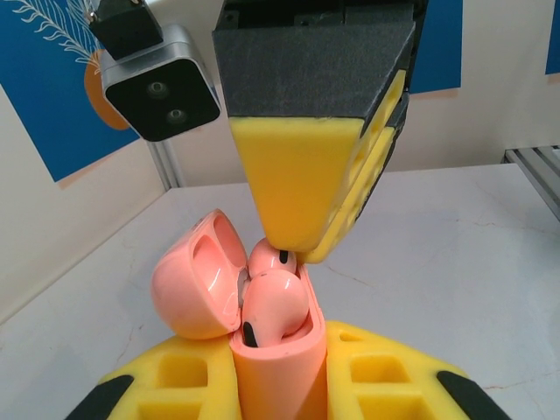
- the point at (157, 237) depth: 0.608 m
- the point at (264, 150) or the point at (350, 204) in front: the point at (264, 150)
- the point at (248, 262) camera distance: 0.102 m
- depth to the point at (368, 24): 0.093 m
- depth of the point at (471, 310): 0.328 m
